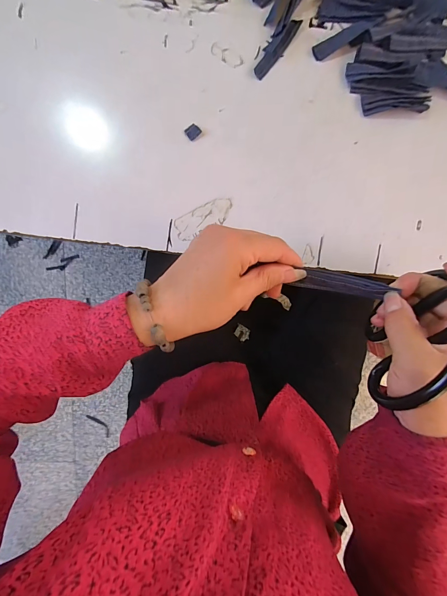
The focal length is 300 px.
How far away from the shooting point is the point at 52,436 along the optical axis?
1127mm

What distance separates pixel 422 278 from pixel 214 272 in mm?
167

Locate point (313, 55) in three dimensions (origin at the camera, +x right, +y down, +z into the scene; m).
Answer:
(0.080, -0.217, 0.271)

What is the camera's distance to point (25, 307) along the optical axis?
24.8cm

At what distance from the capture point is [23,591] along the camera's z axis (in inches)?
5.92

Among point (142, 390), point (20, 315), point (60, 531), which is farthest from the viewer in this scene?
point (142, 390)

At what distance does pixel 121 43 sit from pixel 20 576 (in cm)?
38.8

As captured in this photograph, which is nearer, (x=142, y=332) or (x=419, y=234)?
(x=142, y=332)

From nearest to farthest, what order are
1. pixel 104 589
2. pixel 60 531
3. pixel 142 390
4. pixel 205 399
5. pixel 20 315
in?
1. pixel 104 589
2. pixel 60 531
3. pixel 20 315
4. pixel 205 399
5. pixel 142 390

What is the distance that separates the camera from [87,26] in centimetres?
26.9

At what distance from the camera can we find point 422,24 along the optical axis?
0.870 ft

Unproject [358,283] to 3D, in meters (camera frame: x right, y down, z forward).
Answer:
(0.108, -0.012, 0.242)

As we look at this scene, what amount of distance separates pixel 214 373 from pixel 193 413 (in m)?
0.085

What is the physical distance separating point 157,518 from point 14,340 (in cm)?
15.6

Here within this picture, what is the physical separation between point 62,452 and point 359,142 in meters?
1.369

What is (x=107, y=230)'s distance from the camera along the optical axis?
0.945 ft

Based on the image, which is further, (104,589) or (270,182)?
(270,182)

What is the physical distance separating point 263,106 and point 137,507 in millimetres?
333

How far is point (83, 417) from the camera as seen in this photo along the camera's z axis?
3.701 ft

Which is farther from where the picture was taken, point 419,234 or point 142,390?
point 142,390

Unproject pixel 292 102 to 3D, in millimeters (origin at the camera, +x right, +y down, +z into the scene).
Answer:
(63, -179, 278)

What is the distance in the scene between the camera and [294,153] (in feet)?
0.934

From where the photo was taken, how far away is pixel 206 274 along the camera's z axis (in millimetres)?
211
